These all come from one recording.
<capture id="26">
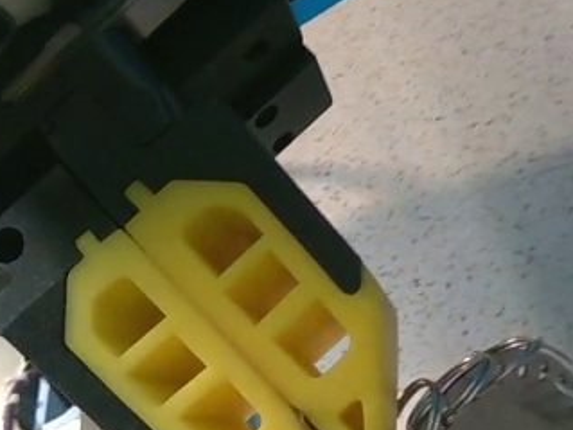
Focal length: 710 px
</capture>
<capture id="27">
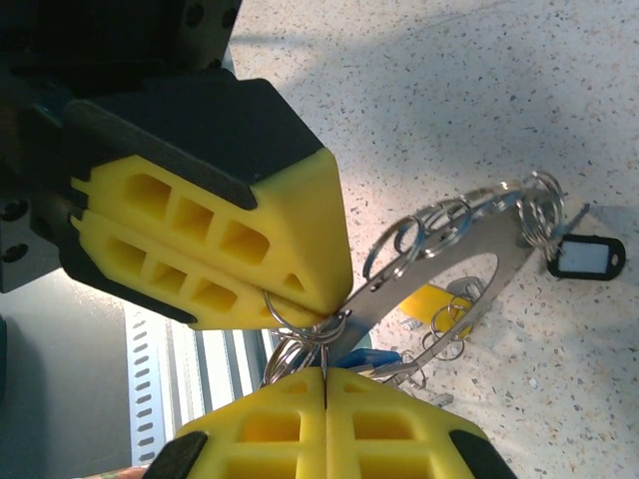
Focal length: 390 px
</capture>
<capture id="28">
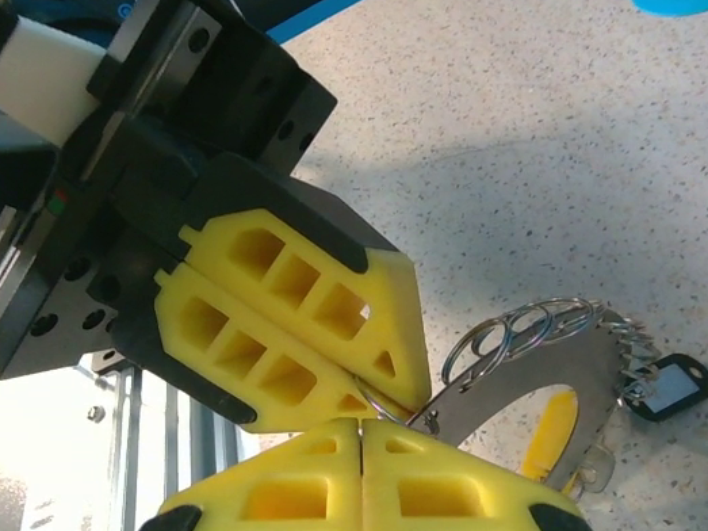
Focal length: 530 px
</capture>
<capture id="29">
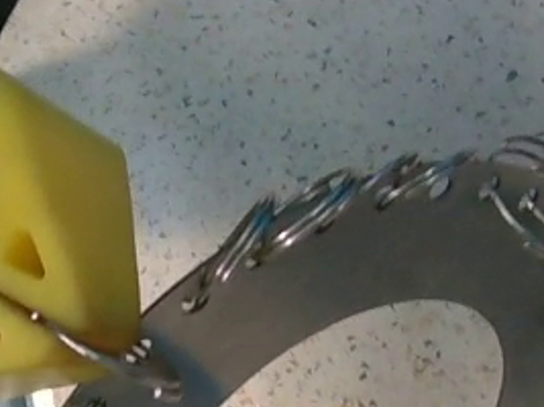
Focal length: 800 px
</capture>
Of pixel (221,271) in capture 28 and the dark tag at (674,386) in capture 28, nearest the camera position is pixel (221,271) in capture 28.
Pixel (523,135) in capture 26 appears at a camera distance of 38 cm.
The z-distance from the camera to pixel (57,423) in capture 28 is 38 cm.
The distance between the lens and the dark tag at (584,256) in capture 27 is 20 cm.
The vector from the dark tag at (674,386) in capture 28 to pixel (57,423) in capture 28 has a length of 39 cm.
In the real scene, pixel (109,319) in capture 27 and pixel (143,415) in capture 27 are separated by 10 cm, point to point.
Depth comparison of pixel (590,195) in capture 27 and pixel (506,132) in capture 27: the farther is pixel (506,132) in capture 27.
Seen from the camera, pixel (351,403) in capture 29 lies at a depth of 24 cm.
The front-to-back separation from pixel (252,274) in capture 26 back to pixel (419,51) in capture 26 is 36 cm.
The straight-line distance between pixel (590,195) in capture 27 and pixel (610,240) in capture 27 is 3 cm.
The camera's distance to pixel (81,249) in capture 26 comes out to 12 cm.
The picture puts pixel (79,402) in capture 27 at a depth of 36 cm.
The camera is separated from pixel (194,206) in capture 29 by 30 cm.
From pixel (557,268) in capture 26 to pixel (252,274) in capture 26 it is 23 cm.
